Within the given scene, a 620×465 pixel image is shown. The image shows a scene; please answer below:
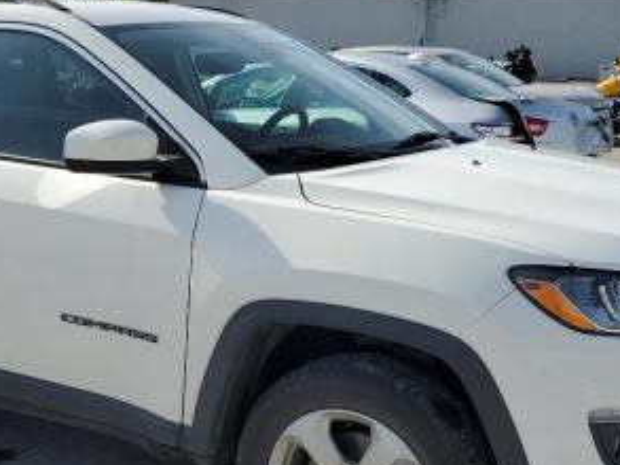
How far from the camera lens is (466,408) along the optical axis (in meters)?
3.11

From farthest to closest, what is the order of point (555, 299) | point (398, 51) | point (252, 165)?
point (398, 51), point (252, 165), point (555, 299)

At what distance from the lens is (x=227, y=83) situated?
3.91 meters

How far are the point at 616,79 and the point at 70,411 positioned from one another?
1479cm

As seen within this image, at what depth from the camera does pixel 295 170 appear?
3.47 meters

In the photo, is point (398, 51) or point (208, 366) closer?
point (208, 366)

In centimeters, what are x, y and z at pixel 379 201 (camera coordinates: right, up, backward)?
(20, 9, -320)

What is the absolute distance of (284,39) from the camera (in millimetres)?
4640

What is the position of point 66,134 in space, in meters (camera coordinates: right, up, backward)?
(-0.81, 0.33, -3.68)

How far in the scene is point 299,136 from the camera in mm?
3734

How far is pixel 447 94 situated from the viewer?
10.8m

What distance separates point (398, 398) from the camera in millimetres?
3043

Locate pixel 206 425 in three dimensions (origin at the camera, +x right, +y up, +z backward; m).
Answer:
(-0.32, -0.59, -3.37)

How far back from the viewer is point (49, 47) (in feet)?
12.6

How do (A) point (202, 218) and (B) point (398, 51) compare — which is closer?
(A) point (202, 218)

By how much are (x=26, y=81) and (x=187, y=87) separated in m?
0.61

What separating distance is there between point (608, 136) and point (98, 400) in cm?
1073

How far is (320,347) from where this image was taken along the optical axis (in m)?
3.44

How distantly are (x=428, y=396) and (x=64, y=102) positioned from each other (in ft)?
5.35

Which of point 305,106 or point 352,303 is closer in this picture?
point 352,303

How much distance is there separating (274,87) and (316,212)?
974mm

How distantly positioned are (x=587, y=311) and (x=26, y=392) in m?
1.91

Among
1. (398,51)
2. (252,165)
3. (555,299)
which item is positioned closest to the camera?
(555,299)
